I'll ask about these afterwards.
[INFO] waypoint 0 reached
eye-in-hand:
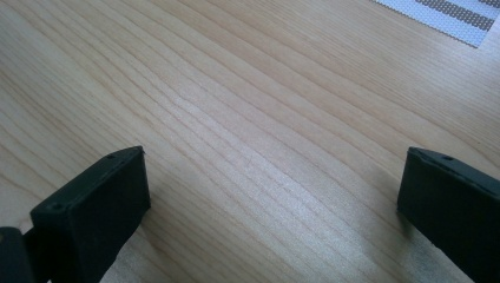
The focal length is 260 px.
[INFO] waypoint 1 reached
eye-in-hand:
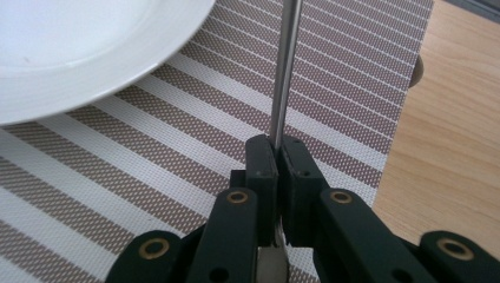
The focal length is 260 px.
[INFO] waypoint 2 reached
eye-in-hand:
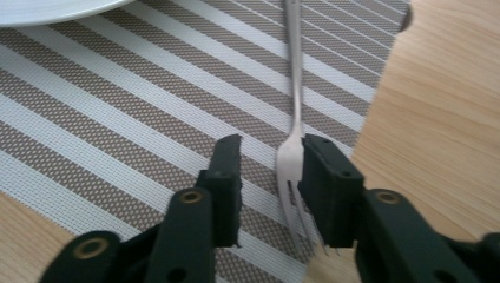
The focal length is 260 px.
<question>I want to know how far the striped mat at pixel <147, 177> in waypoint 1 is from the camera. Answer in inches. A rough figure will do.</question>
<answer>Around 5 inches.</answer>
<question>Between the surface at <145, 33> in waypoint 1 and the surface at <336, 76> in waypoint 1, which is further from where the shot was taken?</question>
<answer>The more distant is the surface at <336, 76> in waypoint 1.</answer>
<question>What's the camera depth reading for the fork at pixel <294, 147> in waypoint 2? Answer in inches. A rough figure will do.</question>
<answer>That's 6 inches.</answer>
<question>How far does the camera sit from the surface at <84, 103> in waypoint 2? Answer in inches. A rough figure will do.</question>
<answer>Roughly 5 inches from the viewpoint.</answer>
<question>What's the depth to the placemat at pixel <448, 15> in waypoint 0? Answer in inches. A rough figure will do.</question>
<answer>The camera is 6 inches from the placemat at pixel <448, 15> in waypoint 0.</answer>
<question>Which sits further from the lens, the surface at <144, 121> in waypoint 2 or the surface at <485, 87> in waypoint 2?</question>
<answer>The surface at <485, 87> in waypoint 2, it's more distant.</answer>
